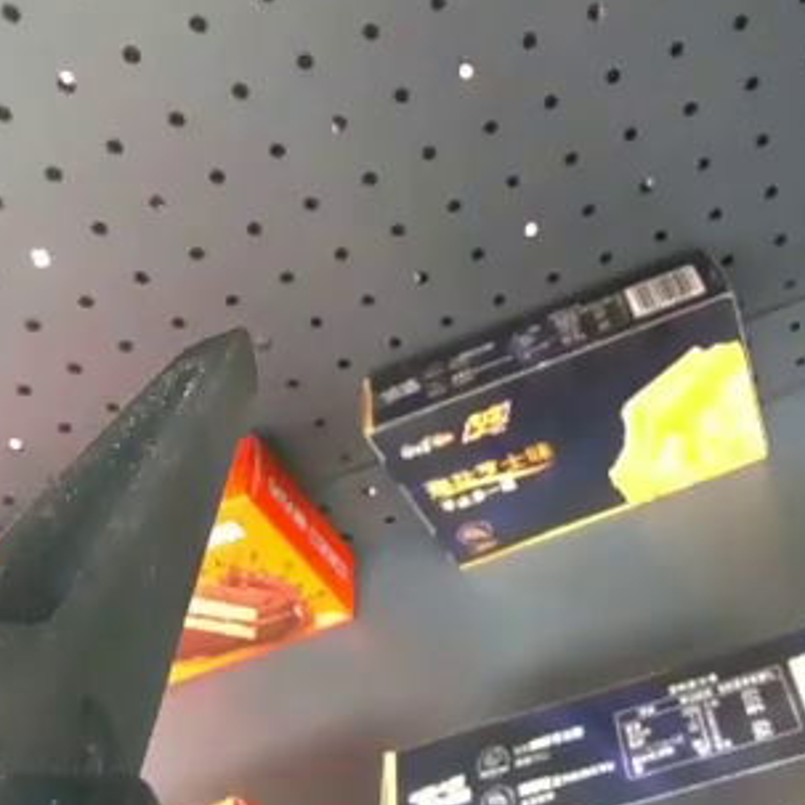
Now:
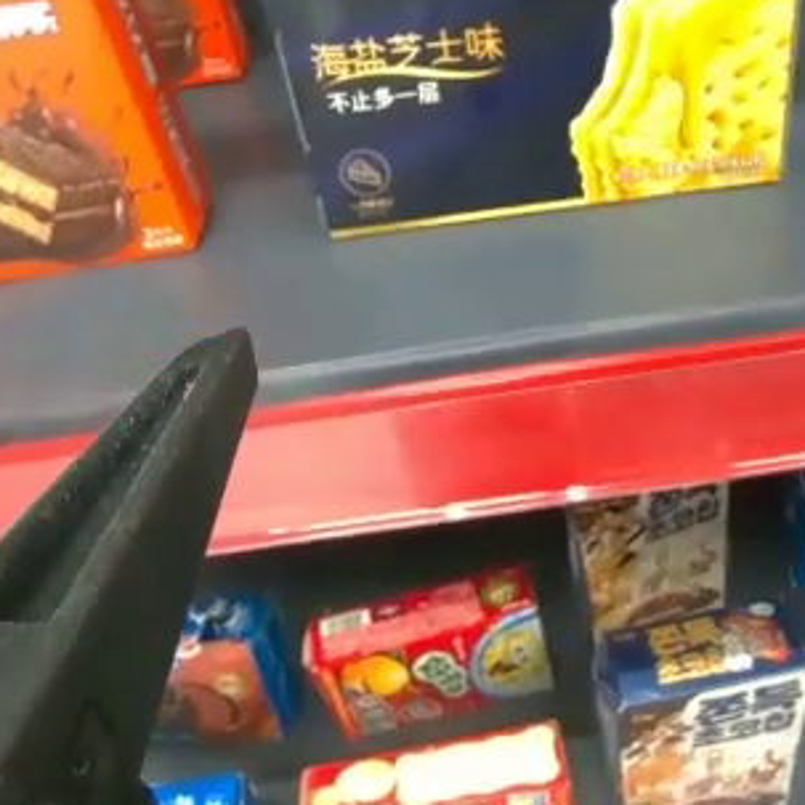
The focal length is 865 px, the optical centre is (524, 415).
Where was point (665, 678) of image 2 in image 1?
out of view
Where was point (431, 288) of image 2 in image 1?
out of view
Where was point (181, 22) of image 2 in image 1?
[290, 601]
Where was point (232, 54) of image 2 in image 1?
[342, 606]
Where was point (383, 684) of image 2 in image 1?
out of view
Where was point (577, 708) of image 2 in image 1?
out of view
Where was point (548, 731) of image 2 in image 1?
out of view
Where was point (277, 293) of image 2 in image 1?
out of view
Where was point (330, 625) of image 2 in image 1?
out of view
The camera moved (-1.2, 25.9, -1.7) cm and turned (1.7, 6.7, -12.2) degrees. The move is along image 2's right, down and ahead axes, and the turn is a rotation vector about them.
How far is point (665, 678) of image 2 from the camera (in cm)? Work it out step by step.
Same point in image 1: out of view, so can't triangulate
Depth by eye ≈ 46.1 cm
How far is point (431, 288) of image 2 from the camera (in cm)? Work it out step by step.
Same point in image 1: out of view, so can't triangulate
Depth by eye ≈ 27.4 cm
